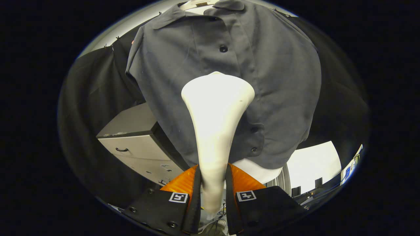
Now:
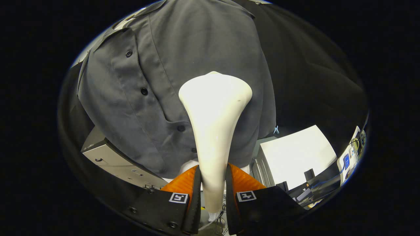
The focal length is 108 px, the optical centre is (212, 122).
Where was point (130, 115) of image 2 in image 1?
hidden
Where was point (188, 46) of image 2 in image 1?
[280, 66]
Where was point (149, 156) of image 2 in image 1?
hidden
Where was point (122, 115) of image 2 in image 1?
hidden
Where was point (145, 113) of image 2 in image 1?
hidden
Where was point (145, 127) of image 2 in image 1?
hidden
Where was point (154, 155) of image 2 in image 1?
hidden
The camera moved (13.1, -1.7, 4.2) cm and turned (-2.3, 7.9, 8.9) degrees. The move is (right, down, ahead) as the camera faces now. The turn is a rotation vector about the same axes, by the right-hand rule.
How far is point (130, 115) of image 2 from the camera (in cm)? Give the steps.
Same point in image 1: hidden, so can't triangulate
Depth: about 18.2 cm
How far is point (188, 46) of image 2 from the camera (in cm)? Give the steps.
Same point in image 1: (280, 66)
Lens distortion: too large to triangulate
Depth: about 12.2 cm
